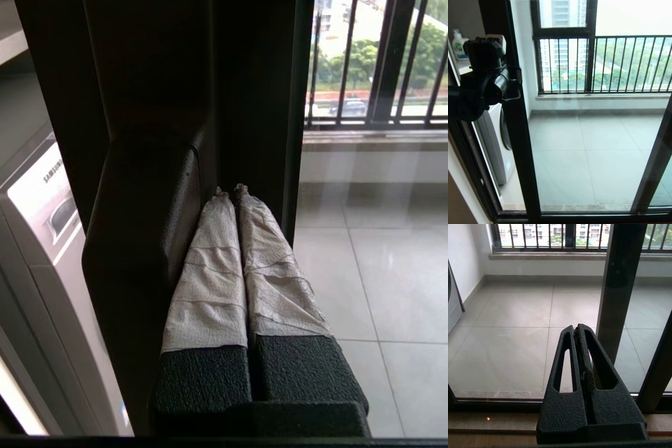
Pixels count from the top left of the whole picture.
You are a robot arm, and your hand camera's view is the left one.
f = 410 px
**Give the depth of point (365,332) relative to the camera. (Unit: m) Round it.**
roughly 1.5 m

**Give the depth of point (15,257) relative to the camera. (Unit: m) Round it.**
roughly 0.6 m

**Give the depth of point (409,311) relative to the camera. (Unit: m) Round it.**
roughly 1.6 m

